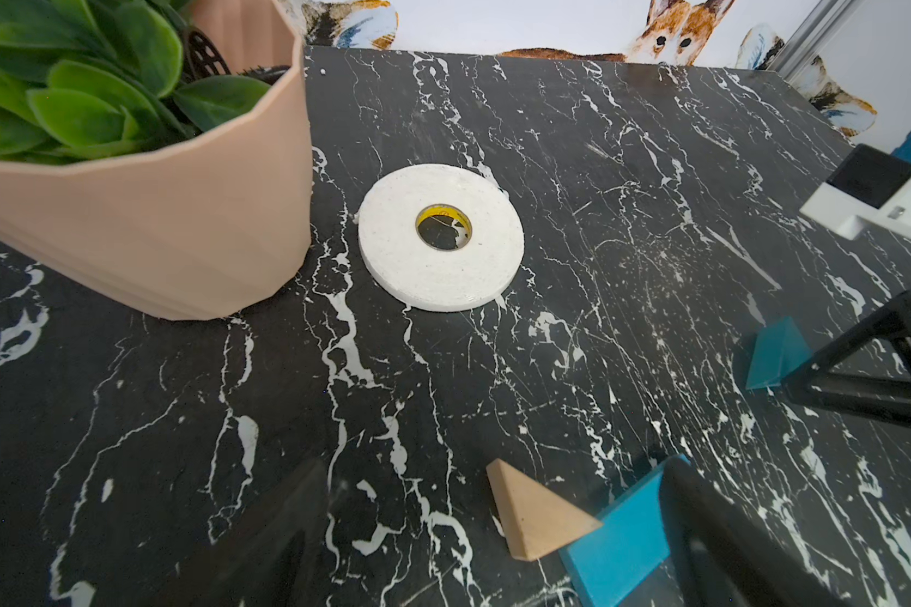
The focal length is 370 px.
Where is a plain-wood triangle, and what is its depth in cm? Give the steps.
Location: (536, 513)
Edges: (510, 551), (549, 488)
Span in pixels = √((549 - 510)² + (551 - 488)²) = 74 px
Actual span ≈ 3.5 cm
Distance = focal length · actual span / span in pixels = 370 · 3.5 / 74 = 17.5 cm
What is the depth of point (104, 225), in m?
0.123
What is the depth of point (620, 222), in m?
0.328
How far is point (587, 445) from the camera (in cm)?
22.0
